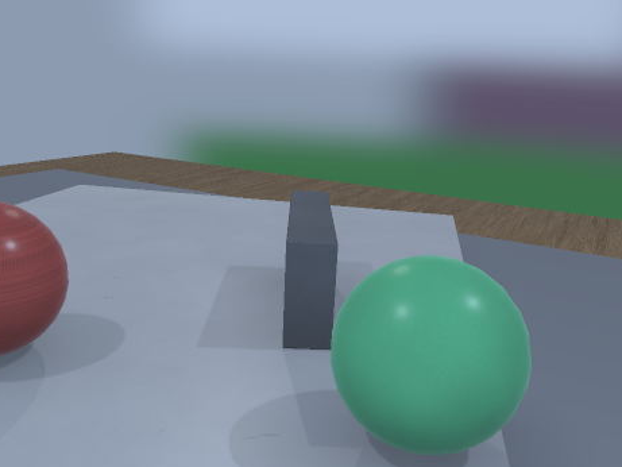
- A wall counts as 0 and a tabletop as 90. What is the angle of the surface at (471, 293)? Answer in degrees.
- ~56 degrees
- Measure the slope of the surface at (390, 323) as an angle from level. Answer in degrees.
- ~53 degrees
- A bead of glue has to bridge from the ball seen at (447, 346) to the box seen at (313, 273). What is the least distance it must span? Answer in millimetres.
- ~39mm
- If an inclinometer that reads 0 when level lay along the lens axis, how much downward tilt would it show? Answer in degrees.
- ~15 degrees
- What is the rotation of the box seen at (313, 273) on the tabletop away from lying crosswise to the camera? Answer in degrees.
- ~89 degrees
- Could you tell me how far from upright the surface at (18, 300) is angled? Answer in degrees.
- ~0 degrees
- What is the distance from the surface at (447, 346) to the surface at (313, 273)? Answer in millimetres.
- ~103mm
